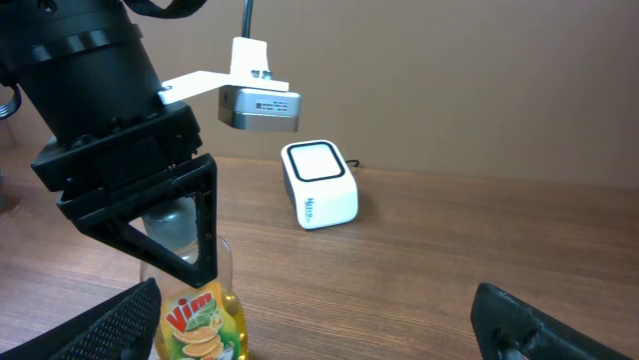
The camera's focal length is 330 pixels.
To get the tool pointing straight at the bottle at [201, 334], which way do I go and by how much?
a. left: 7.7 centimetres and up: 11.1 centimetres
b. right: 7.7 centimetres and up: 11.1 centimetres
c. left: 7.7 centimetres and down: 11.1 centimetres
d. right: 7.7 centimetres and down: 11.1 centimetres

c

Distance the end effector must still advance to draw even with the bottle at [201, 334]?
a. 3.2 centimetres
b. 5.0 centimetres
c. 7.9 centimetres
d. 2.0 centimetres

c

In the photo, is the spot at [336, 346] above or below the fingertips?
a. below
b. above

a

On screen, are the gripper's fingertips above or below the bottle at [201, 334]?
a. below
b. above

b

